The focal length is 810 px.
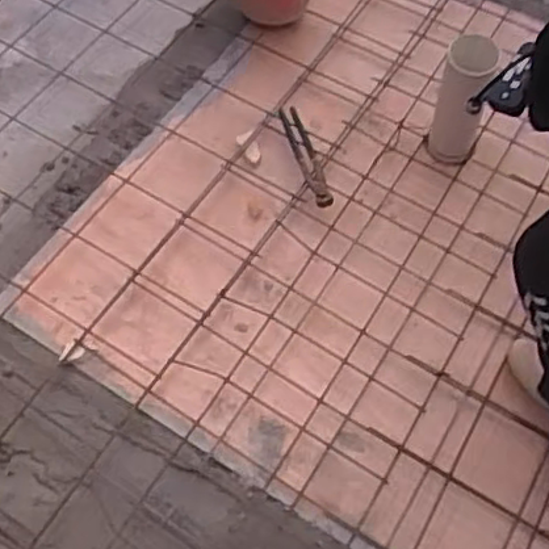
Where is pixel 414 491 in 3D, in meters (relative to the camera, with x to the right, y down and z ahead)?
(0.223, 0.348, 1.337)

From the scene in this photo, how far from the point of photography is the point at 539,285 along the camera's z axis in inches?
45.60

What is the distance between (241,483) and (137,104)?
863mm

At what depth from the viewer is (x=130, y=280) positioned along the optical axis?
4.958ft

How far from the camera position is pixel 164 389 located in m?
1.413

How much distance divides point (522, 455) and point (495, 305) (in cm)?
27.7

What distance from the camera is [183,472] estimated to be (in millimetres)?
1339

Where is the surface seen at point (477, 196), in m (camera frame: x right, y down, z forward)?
(0.404, -0.156, 1.636)

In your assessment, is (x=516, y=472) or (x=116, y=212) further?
(x=116, y=212)

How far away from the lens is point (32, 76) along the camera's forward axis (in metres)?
1.792

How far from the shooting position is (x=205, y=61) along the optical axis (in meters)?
1.795

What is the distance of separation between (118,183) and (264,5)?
524 mm

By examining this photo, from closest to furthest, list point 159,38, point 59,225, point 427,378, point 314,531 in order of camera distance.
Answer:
point 314,531 → point 427,378 → point 59,225 → point 159,38

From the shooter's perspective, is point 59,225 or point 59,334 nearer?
point 59,334

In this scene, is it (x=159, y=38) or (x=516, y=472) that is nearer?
(x=516, y=472)

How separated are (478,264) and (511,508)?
455 mm

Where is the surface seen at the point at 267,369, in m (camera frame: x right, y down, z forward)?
(-0.013, 0.166, 1.434)

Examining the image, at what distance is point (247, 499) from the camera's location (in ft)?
4.331

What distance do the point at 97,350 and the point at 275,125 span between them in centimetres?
60.9

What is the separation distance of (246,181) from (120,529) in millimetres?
704

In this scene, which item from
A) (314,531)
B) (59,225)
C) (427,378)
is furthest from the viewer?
(59,225)

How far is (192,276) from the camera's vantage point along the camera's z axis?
1.524 meters

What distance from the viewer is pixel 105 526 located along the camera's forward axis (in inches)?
51.05
